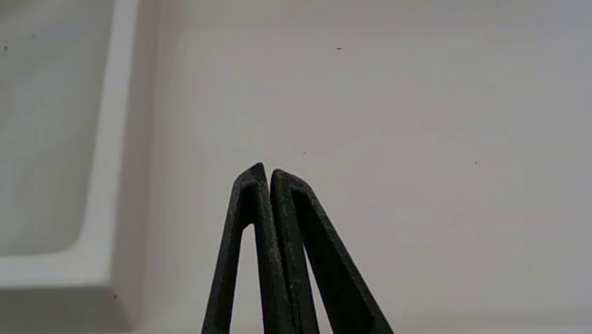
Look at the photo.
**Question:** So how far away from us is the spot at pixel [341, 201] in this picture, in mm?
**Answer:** 292 mm

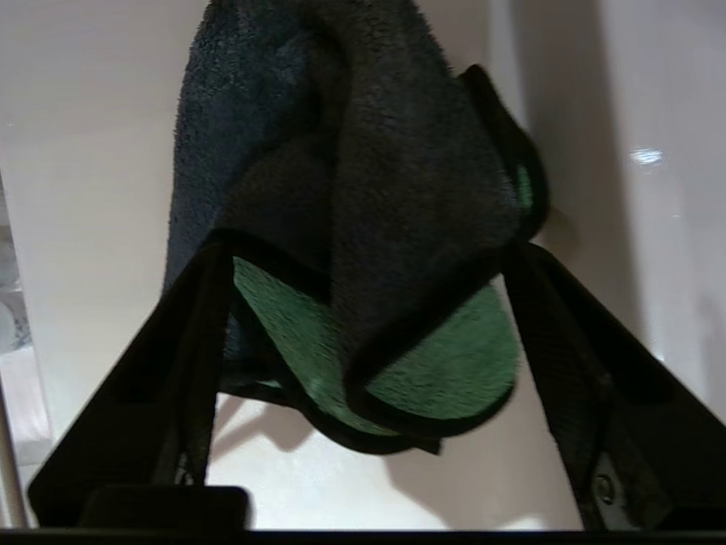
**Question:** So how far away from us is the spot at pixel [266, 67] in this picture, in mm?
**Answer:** 160 mm

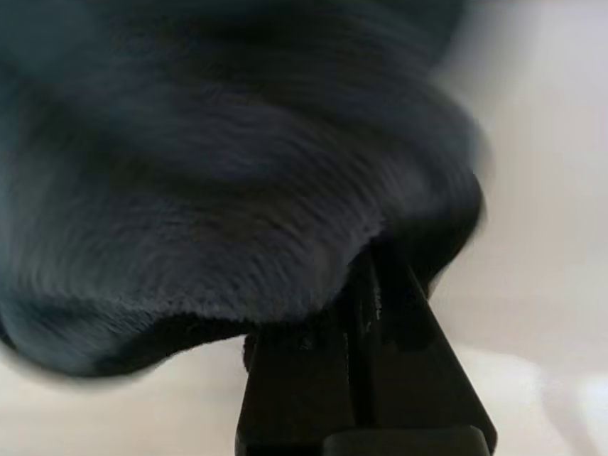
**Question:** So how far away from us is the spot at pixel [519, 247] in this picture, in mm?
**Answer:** 158 mm

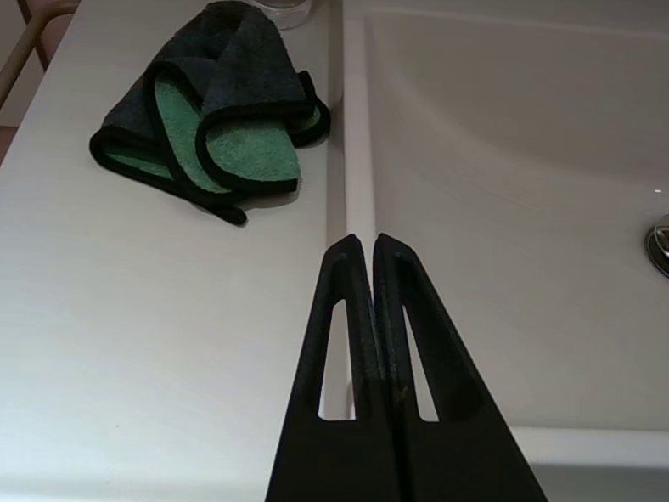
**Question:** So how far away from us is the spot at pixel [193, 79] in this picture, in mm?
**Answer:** 367 mm

